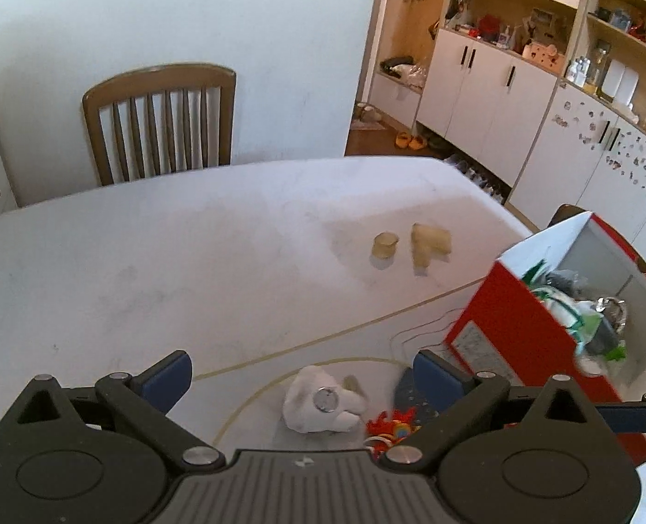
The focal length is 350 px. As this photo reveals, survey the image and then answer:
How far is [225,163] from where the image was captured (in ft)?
3.423

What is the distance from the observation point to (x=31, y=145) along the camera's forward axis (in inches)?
25.95

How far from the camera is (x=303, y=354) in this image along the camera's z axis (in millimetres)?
282

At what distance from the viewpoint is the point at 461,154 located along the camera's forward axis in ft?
7.473

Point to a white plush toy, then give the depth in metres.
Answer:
(323,402), 0.227 metres

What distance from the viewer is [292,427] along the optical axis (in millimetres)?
226

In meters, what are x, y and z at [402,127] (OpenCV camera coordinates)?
(0.636, -1.071, 2.580)

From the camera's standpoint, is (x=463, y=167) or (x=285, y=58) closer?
(x=285, y=58)

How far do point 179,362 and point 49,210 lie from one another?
1.262 ft

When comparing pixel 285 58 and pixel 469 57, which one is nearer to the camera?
pixel 285 58

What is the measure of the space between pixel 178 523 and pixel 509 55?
7.503 feet

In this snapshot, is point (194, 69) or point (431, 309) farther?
point (194, 69)

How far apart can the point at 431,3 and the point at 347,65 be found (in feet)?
6.254

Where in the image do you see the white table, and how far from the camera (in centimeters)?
(122, 286), 28.9 centimeters

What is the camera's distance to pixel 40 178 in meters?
0.747

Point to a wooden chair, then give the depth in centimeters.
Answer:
[163, 120], 85.6 centimeters

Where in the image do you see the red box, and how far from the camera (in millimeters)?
(534, 333), 221 millimeters

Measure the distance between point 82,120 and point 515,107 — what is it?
2098 mm

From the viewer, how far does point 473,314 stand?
274 millimetres

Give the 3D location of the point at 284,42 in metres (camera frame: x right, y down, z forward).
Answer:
(-0.106, -0.654, 0.883)

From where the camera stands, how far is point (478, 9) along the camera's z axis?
178.5cm

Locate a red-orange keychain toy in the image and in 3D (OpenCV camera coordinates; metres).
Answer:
(392, 428), at (0.054, 0.123, 0.236)
